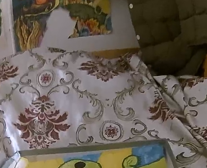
Question: What distance is pixel x=143, y=161 from the camera at? Give it in inches. No need to be exact. Tell me briefly.
Answer: Roughly 16 inches from the viewpoint.

Question: Give the depth of pixel x=103, y=90 relative to the camera. Give it in inches. No need to be exact. Tell me briefly.
Answer: About 26 inches.

Question: For pixel x=182, y=58 and pixel x=10, y=119, which is farther from the camera? Tell me briefly.
Answer: Looks like pixel x=182, y=58.

Question: Estimate the distance from the camera to pixel x=182, y=96. Give it in inches. No need to be exact. Tell me briefly.
Answer: 22 inches.

Question: What is the depth value of pixel x=132, y=158? Give it in inches. No need to be exact. Tell me briefly.
Answer: Close to 16 inches.

Question: Depth reading at pixel x=49, y=71? Give it in inches. No need to be exact. Tell me briefly.
Answer: I'd say 29 inches.

